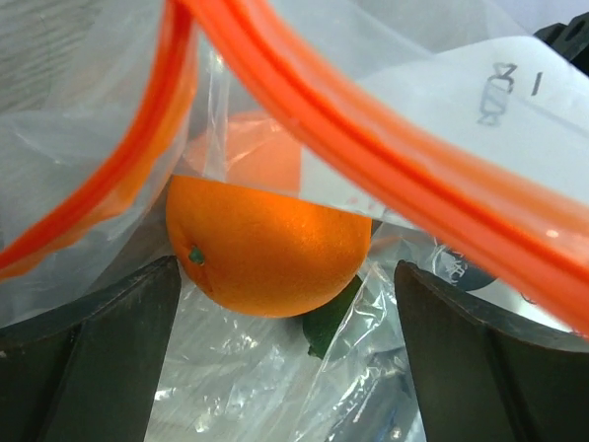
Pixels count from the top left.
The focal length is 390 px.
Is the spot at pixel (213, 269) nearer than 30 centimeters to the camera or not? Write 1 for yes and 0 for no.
1
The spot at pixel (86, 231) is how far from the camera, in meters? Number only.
0.133
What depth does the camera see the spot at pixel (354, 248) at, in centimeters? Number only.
14.2
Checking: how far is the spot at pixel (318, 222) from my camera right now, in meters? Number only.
0.133
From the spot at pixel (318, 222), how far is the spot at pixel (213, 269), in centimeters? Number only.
4.0
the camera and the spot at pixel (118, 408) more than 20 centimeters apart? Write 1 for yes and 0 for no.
0
